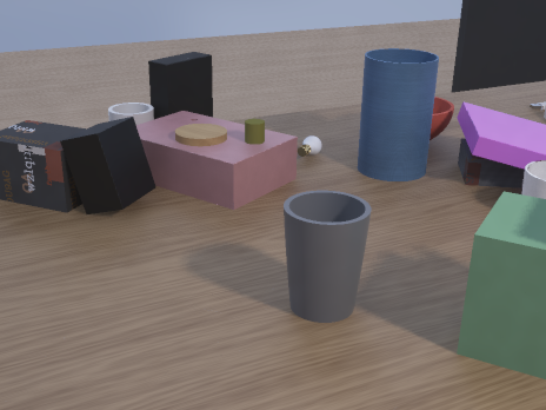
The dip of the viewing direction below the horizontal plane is 23°.
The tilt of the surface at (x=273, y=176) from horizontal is 90°.
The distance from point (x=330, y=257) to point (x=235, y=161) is 22.2 centimeters.
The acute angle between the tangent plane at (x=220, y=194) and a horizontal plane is 90°.
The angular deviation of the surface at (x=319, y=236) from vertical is 4°.
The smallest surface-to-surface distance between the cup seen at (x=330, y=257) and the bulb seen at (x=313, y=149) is 29.0 centimeters.
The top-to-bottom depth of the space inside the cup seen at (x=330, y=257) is 7.4 centimeters.
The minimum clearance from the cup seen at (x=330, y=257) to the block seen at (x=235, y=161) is 16.2 centimeters.
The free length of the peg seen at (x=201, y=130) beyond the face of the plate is 0.8 centimeters.
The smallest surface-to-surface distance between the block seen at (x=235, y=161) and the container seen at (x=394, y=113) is 7.4 centimeters.
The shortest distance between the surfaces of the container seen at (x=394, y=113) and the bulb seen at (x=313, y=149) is 4.8 centimeters.
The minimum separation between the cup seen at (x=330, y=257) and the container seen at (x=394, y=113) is 24.2 centimeters.
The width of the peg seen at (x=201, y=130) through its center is 5.3 centimeters.
